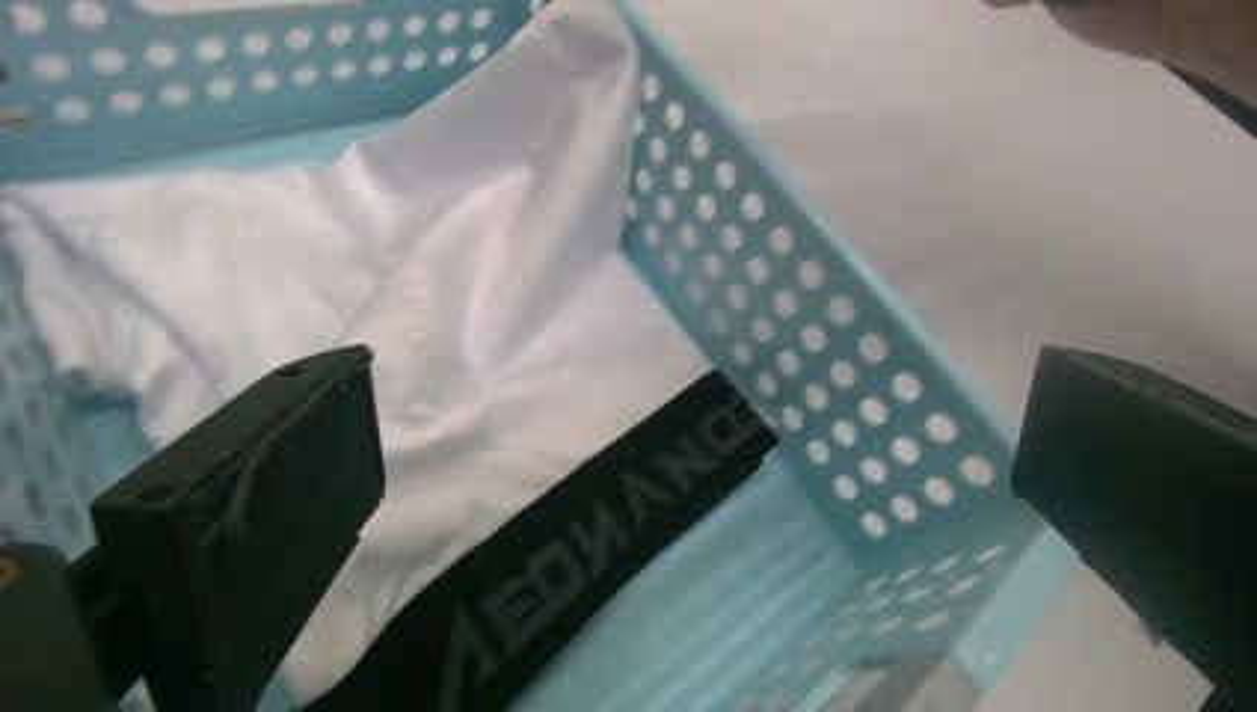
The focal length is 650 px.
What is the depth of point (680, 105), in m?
0.224
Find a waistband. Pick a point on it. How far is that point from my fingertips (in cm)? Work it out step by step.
Where the fingertips would meet: pixel (686, 367), depth ≈ 11.2 cm
Waistband: pixel (594, 579), depth ≈ 19.9 cm
Ahead = object depth − fingertip depth = 19.9 − 11.2 = 8.7 cm
Right of the fingertips ≈ -2.1 cm
Down from the fingertips ≈ 6.7 cm
Total distance = √(ahead² + right² + down²) = √(8.7² + (-2.1)² + 6.7²) = 11.2 cm
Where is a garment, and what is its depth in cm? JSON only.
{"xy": [449, 268], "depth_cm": 22.7}
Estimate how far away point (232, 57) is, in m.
0.231
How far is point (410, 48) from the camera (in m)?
0.267
